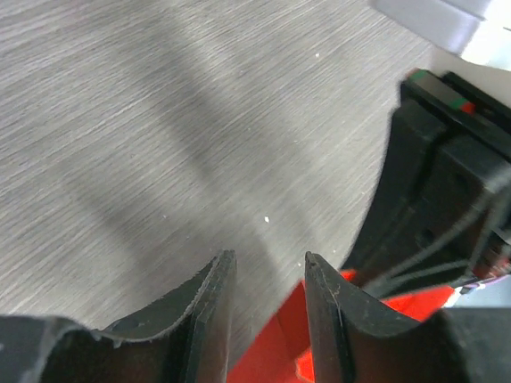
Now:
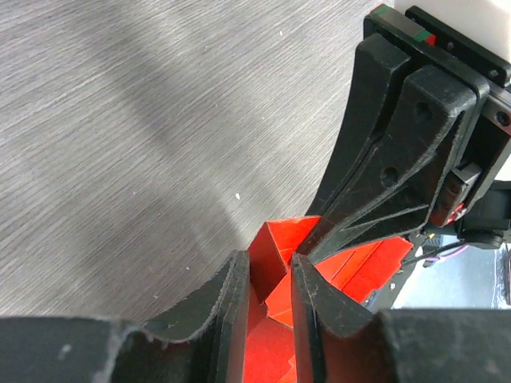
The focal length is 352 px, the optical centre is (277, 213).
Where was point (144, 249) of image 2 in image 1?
[172, 271]
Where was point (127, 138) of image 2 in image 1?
[161, 163]
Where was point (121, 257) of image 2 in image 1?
[150, 279]
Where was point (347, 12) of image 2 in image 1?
[387, 32]
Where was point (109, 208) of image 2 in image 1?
[140, 231]
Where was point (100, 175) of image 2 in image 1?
[133, 199]
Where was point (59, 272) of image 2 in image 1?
[90, 293]
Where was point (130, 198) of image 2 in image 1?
[161, 221]
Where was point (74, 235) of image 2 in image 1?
[106, 257]
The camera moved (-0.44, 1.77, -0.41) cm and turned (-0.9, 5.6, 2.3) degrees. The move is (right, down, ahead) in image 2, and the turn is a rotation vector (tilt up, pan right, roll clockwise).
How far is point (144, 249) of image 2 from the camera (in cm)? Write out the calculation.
Match in image 1: (172, 271)
Lens distortion: small
With the camera's turn undone = (172, 271) rotated by (0.9, -5.6, -2.3) degrees = (136, 272)
Parallax in y = 272 - 249 = 23 px
Pixels from centre = 272 - 213 = 59 px
Depth = (focal length · move down - pixels from centre · move ahead) / parallax = (352 · 1.77 - 59 · (-0.41)) / 23 = (623.04 - (-24.19)) / 23 = 647.23 / 23 = 28.1 cm
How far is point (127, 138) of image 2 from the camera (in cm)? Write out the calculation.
Match in image 1: (161, 163)
Lens distortion: small
With the camera's turn undone = (161, 163) rotated by (0.9, -5.6, -2.3) degrees = (119, 161)
Parallax in y = 161 - 138 = 23 px
Pixels from centre = 161 - 213 = -52 px
Depth = (focal length · move down - pixels from centre · move ahead) / parallax = (352 · 1.77 - (-52) · (-0.41)) / 23 = (623.04 - 21.32) / 23 = 601.72 / 23 = 26.2 cm
